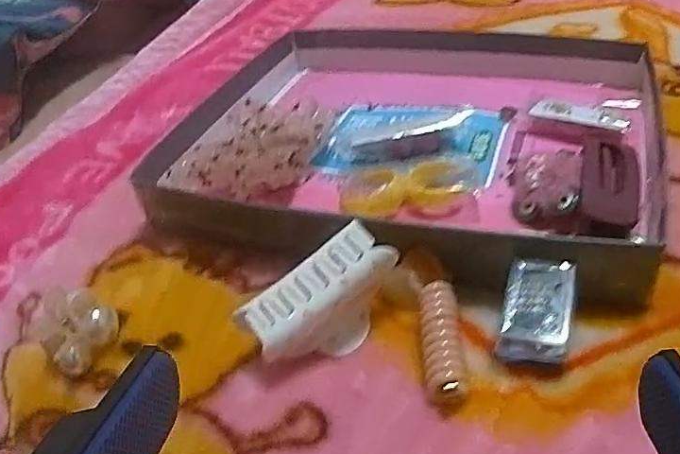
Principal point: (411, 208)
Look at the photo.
Relative to the camera, where is the white comb clip? Axes are x right, y down, z forward; units are mm.
(-39, 47, 243)
